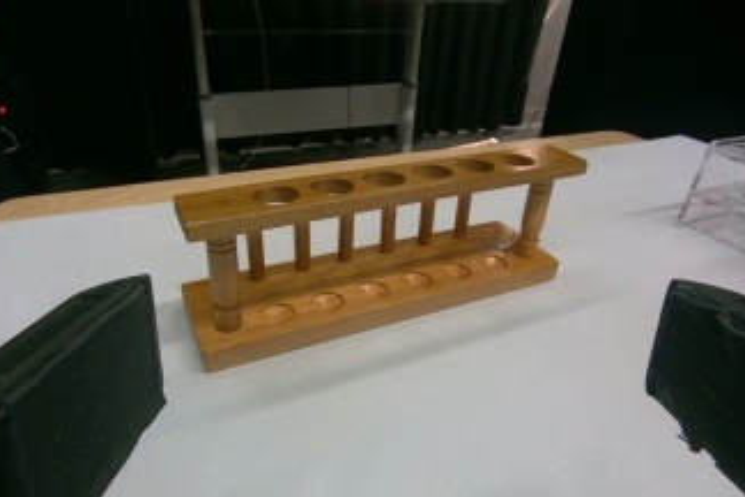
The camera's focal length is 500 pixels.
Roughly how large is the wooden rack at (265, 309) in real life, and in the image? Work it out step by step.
True size ≈ 23.1 cm
Edge pixels: (184, 285), (543, 219)
Apparent size = √((543 − 184)² + (285 − 219)²) = 365 px
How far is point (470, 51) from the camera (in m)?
2.352
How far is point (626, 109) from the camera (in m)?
1.422
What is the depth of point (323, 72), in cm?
208.1
